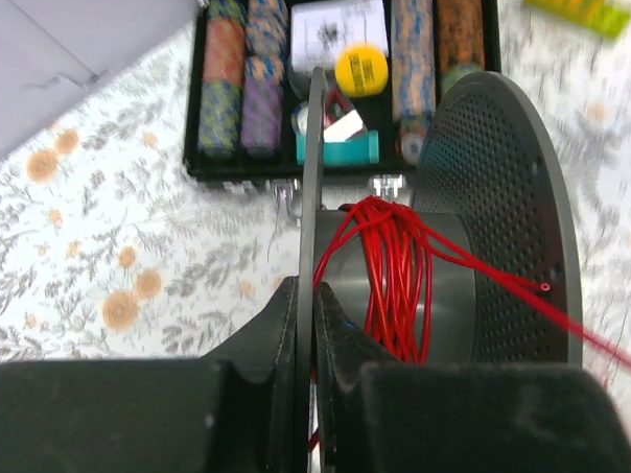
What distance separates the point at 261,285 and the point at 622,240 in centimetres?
32.6

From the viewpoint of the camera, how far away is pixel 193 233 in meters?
0.423

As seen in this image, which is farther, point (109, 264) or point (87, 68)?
point (87, 68)

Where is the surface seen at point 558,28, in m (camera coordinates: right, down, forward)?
(0.237, -0.203, 0.399)

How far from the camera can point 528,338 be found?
0.123 meters

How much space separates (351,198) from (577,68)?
24.7 cm

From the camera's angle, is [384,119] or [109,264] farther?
[109,264]

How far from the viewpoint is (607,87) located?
381 mm

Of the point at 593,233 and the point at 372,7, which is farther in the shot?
the point at 372,7

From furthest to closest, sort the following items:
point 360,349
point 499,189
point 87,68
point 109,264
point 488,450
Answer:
point 87,68, point 109,264, point 499,189, point 360,349, point 488,450

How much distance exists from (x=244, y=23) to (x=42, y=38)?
20.4 centimetres

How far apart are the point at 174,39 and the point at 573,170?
1.458 ft

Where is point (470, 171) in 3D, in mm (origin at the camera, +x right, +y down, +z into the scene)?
(62, -26, 163)

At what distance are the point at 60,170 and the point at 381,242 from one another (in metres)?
0.451

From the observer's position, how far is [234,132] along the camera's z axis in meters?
0.395

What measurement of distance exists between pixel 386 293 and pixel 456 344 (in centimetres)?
3.6

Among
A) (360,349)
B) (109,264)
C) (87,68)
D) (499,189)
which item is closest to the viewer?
(360,349)

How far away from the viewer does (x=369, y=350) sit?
0.083m

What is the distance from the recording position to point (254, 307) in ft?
1.306

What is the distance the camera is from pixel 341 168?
0.370 m

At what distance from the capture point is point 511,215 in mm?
133

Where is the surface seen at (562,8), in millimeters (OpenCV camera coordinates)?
(233, -214, 386)

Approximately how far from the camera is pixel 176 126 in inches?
17.72
